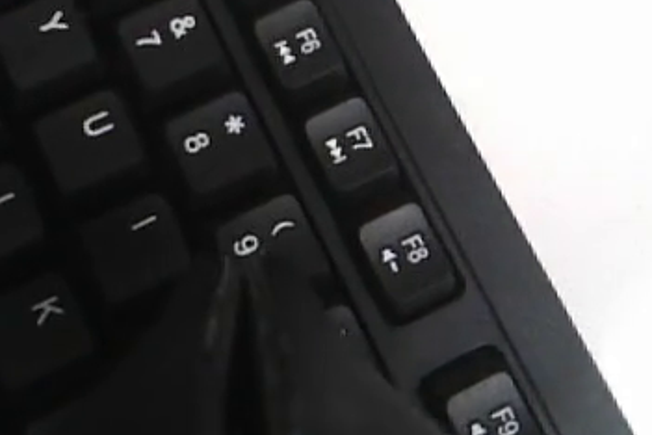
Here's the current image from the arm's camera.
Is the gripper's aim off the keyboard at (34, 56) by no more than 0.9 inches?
No.
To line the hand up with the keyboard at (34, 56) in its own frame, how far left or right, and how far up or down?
1.3 inches to the left; 1.2 inches up.
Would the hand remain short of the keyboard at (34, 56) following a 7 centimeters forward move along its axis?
No.
